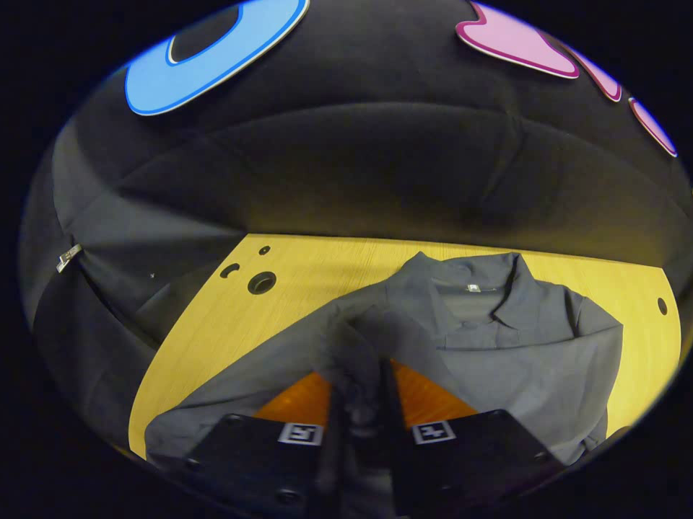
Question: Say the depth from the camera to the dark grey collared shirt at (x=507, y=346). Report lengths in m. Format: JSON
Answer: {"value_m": 0.206}

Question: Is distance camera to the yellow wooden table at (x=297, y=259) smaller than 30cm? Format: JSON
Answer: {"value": false}

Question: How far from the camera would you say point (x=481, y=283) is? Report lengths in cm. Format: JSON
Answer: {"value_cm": 28.5}

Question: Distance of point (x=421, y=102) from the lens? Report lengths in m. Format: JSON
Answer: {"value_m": 0.153}

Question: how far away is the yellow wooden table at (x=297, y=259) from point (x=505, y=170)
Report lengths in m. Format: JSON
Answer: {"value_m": 0.360}

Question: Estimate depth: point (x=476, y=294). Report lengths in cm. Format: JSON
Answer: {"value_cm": 27.5}

